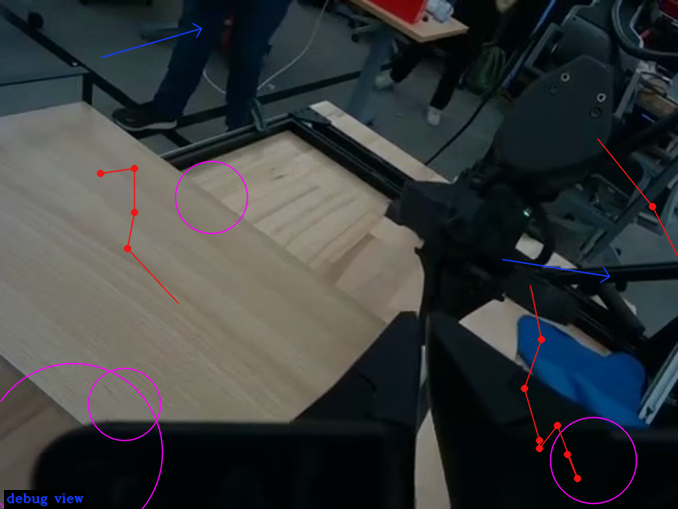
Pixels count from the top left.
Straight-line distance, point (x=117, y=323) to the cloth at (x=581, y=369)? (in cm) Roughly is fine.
62 centimetres.

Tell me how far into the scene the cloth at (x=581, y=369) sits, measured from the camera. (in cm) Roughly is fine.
65 centimetres.

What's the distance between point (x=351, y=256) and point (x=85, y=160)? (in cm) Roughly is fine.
36 centimetres.

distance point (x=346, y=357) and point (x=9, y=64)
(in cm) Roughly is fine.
278 centimetres.

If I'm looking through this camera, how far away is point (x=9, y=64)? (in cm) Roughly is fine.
238 centimetres.

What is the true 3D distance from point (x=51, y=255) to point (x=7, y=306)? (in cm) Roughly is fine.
5 centimetres.

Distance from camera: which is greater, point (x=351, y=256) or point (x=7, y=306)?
Point (x=351, y=256).

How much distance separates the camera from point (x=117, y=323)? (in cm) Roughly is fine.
30 centimetres.

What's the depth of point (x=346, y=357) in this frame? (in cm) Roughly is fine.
34 centimetres.

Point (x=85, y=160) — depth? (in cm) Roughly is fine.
40 centimetres.

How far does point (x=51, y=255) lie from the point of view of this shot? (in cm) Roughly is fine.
32 centimetres.

